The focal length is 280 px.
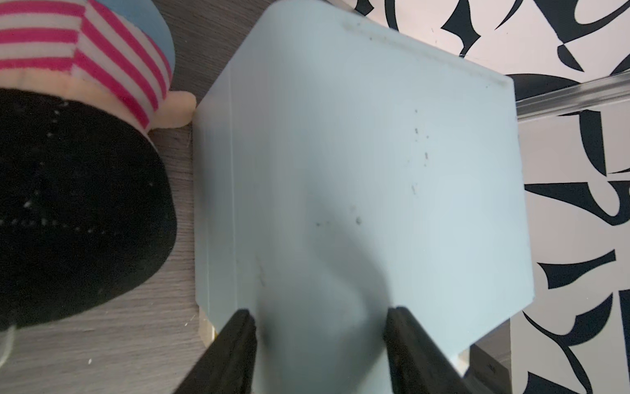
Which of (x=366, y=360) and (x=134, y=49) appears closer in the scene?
(x=366, y=360)

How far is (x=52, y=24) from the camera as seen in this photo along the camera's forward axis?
0.386 feet

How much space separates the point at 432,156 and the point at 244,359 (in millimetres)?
101

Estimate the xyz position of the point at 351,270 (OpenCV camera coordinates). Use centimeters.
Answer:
(1.1, 2.1, 8.9)

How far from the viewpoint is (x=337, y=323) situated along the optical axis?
86 millimetres

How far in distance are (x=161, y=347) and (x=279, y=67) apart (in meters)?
0.21

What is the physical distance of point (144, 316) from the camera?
0.20 m

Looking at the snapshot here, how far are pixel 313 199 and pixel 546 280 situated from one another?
65.2 centimetres

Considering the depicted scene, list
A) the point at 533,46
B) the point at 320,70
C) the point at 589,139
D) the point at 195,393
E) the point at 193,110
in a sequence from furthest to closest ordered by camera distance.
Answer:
the point at 589,139 → the point at 533,46 → the point at 193,110 → the point at 320,70 → the point at 195,393

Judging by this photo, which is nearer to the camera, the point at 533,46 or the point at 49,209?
the point at 49,209

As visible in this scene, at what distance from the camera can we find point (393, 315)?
0.09m

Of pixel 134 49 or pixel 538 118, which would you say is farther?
pixel 538 118

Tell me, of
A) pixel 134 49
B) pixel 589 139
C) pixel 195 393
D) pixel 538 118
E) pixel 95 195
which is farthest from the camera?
pixel 538 118

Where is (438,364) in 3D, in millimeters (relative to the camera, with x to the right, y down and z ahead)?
(31, 38, 73)

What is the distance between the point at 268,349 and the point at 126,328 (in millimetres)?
158

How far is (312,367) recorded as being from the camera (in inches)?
3.29

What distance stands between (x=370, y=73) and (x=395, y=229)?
0.06 meters

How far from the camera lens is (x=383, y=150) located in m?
0.10

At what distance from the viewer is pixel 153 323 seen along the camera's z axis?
20.3cm

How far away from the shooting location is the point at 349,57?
9.4 cm

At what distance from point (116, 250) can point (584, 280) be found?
680 millimetres

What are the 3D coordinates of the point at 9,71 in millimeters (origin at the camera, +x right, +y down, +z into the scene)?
(-132, -51, 114)

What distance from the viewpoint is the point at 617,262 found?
0.46 meters
